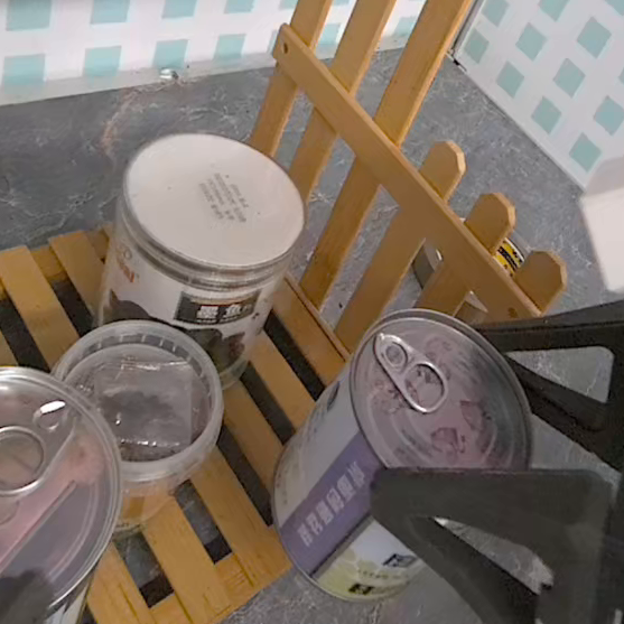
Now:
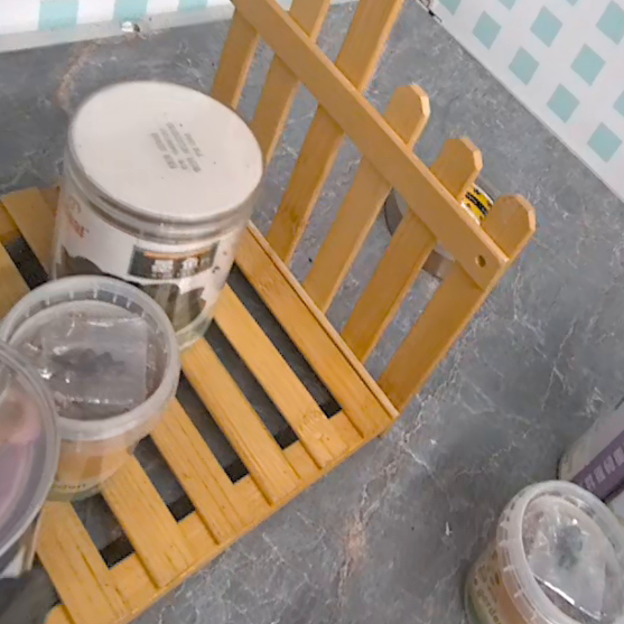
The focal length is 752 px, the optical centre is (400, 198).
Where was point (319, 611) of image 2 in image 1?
out of view
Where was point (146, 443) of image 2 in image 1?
[186, 484]
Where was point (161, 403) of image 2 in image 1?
[206, 446]
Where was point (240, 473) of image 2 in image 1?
[274, 515]
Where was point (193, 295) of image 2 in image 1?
[233, 340]
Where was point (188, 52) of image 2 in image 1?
[225, 99]
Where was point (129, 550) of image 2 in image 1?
[168, 590]
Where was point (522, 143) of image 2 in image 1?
[546, 193]
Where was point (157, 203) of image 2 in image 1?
[205, 252]
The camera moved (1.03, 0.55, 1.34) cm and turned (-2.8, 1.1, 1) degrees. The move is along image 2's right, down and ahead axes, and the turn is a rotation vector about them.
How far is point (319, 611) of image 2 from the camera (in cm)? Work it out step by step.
Match in image 1: out of view, so can't triangulate
Depth ≈ 35.0 cm
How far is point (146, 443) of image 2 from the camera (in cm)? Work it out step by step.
Match in image 1: (186, 484)
Lens distortion: small, but non-square pixels can throw off triangulation
Depth ≈ 36.0 cm
